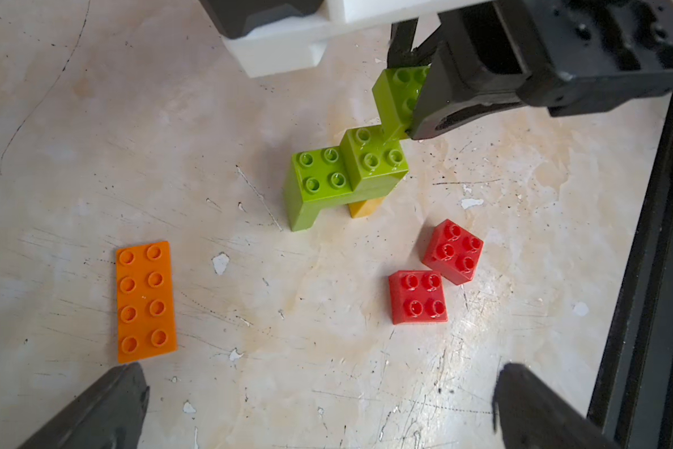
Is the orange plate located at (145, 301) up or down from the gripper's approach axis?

Down

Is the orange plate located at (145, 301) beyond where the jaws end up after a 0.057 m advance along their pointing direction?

Yep

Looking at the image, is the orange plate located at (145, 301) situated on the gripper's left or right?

Left

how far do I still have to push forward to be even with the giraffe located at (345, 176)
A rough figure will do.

0.15 m

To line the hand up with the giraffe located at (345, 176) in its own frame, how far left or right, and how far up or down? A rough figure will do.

Right: 0.02 m, down: 0.02 m

